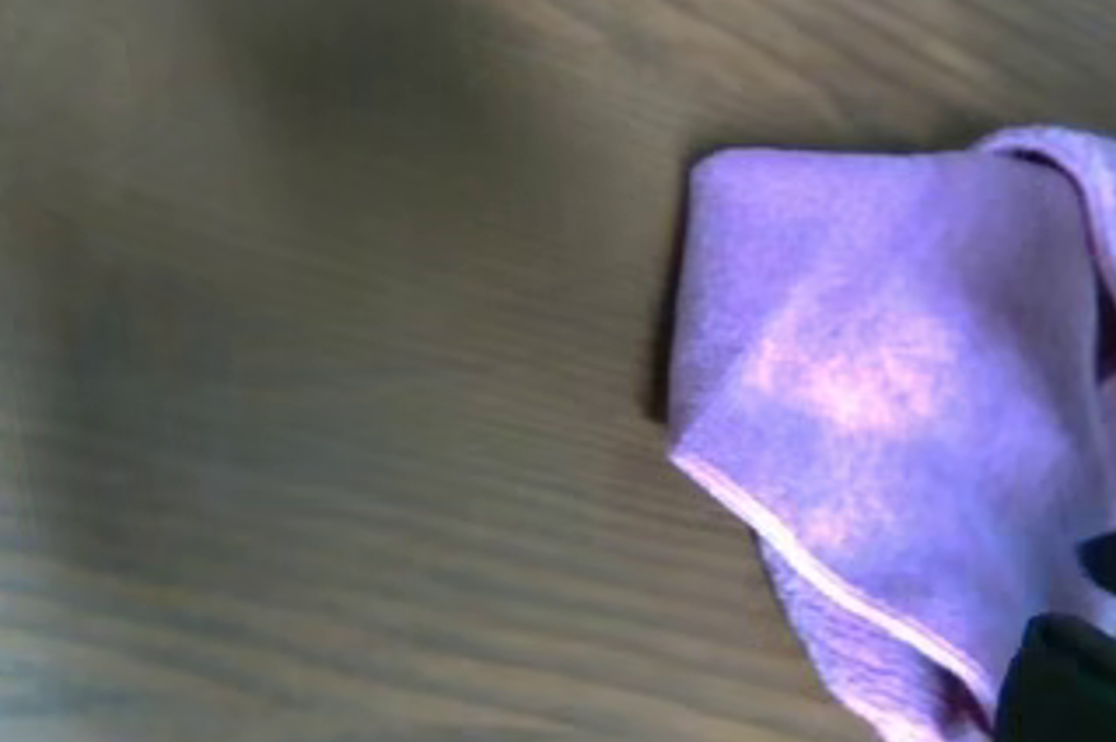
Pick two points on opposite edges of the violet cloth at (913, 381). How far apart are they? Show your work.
Real span ≈ 15.9 cm
Opposite edges: (795, 621), (1037, 132)
Span in the image = sqrt((1037 - 795)^2 + (621 - 132)^2) = 546 px
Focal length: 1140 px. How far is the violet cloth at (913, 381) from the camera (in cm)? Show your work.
Distance from the camera = focal length * real span / span in the image = 1140 * 15.9 / 546 = 33.2 cm
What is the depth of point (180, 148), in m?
0.265
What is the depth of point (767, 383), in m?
0.287
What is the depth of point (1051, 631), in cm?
8.9
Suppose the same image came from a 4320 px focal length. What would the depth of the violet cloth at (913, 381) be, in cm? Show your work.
Distance from the camera = focal length * real span / span in the image = 4320 * 15.9 / 546 = 125.8 cm
